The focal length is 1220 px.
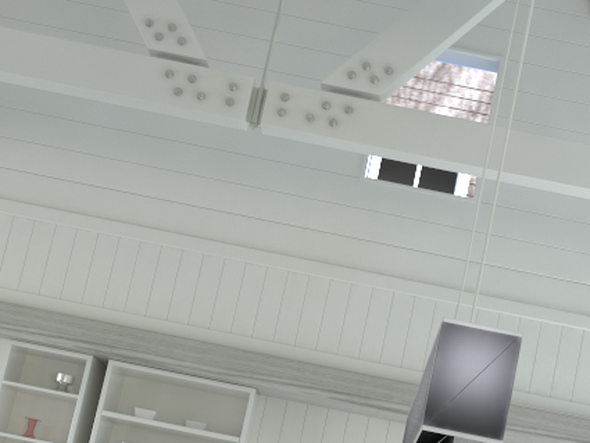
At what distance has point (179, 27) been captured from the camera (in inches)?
226

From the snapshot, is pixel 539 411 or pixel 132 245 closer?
pixel 539 411

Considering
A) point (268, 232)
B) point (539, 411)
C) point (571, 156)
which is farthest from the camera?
point (268, 232)

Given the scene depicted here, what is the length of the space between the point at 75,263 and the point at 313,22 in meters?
2.19

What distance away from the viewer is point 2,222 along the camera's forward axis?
7.95 meters

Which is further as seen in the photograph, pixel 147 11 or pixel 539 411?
pixel 539 411

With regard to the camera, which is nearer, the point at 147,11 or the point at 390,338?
the point at 147,11

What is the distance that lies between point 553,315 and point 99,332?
111 inches

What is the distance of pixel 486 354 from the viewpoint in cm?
294

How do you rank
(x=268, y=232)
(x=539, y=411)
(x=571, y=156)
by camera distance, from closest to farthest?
(x=571, y=156)
(x=539, y=411)
(x=268, y=232)

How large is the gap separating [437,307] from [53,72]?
3024 mm

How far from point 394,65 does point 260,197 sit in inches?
95.5

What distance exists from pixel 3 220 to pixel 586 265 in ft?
12.1

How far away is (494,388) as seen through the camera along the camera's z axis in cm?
292

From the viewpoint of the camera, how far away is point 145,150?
8041 millimetres

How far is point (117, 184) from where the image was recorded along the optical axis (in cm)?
798

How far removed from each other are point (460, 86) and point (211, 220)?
180 inches

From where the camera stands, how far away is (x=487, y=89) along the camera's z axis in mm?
11739

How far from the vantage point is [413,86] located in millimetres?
11771

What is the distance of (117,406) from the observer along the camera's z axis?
8.05m

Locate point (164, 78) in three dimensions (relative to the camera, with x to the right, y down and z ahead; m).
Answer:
(-0.58, -0.63, 5.69)

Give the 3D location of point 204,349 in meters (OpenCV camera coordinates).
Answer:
(-0.56, 0.79, 7.58)

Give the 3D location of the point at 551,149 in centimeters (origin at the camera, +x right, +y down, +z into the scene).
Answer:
(115, -32, 552)
